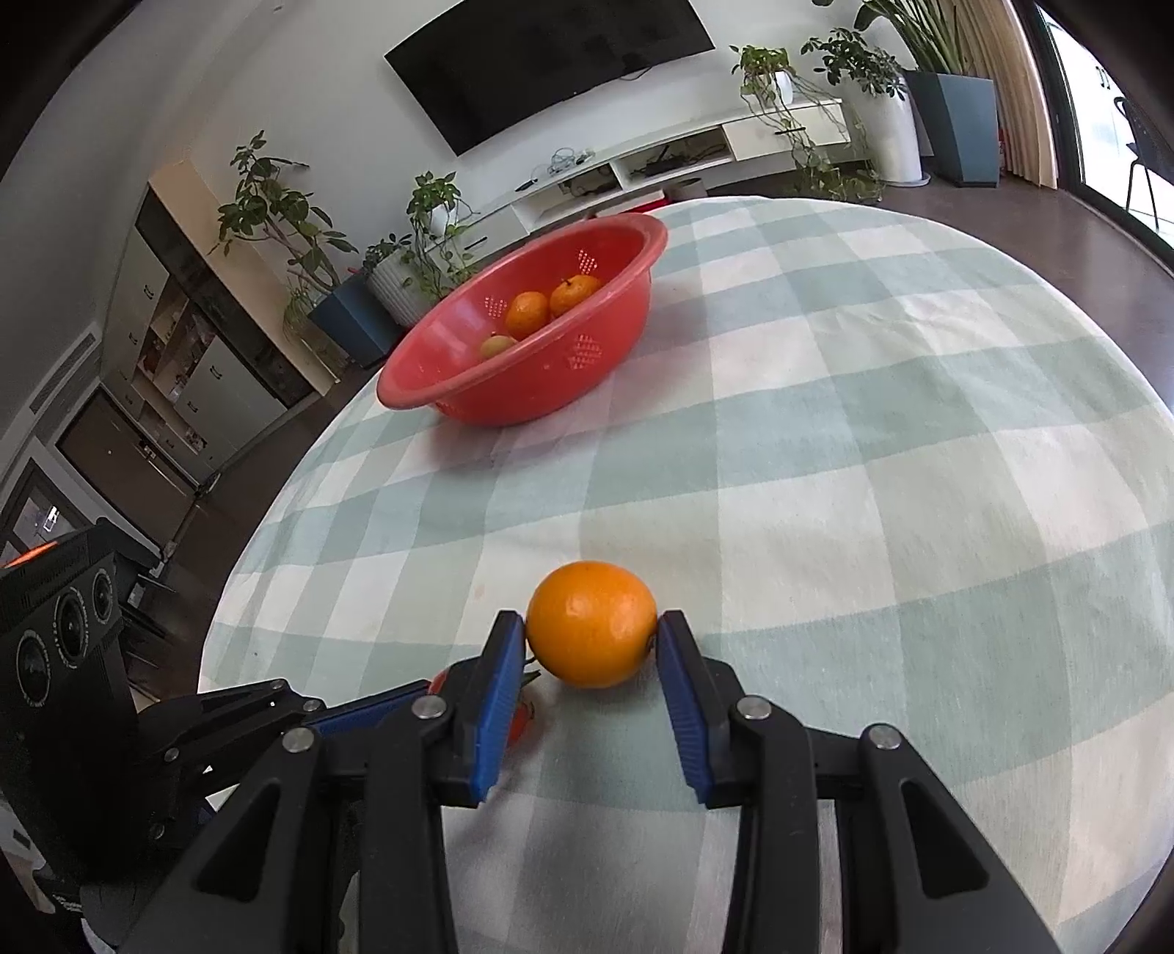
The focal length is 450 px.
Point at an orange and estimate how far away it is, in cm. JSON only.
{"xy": [593, 614], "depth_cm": 11.5}
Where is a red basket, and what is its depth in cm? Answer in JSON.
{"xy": [438, 365], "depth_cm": 29.3}
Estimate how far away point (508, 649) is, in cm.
10.4
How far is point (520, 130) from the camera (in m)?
1.573
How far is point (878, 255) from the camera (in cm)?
20.2
